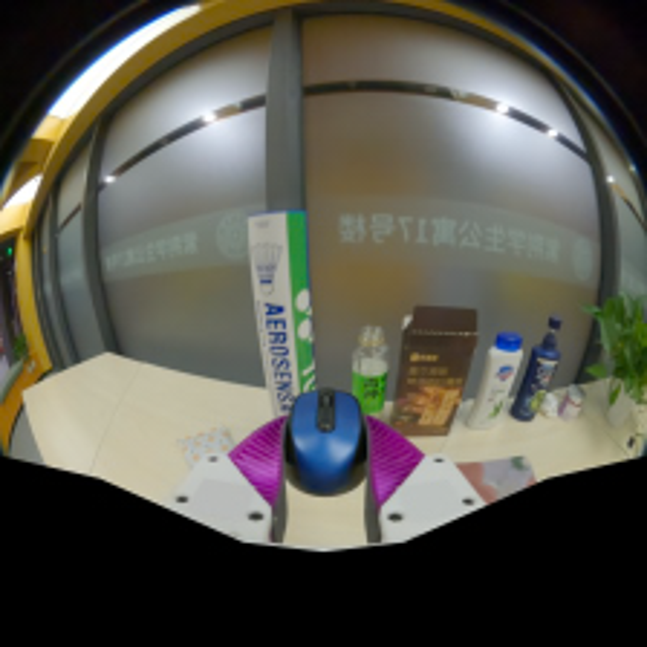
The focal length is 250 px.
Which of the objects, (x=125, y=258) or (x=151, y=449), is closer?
(x=151, y=449)

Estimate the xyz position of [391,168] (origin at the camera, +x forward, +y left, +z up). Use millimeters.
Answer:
(458, -145, 331)

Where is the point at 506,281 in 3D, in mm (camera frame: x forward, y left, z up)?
(484, -440, 99)

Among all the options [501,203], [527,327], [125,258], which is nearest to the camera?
[501,203]

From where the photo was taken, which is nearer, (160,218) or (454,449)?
(454,449)

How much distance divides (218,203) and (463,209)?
0.598 metres

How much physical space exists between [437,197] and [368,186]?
154 mm

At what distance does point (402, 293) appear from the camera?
1.825 ft

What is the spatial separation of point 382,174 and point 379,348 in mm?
369

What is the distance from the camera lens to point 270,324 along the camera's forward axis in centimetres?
27.6

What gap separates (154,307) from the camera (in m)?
0.750

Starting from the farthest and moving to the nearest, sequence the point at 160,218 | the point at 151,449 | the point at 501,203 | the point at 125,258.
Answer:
the point at 125,258, the point at 160,218, the point at 501,203, the point at 151,449

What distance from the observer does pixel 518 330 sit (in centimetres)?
51.6

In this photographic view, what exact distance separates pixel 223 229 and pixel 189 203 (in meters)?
0.152

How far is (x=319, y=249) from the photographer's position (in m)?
0.562

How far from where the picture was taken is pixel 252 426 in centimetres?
48.0

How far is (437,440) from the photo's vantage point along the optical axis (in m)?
0.411

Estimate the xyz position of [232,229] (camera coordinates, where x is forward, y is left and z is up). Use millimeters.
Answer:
(587, 233, 238)

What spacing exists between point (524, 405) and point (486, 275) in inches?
12.25

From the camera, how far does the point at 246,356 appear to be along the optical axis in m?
0.726

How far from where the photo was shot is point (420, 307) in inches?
13.77

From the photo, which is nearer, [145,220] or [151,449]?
[151,449]

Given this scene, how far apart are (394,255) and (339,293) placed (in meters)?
0.155
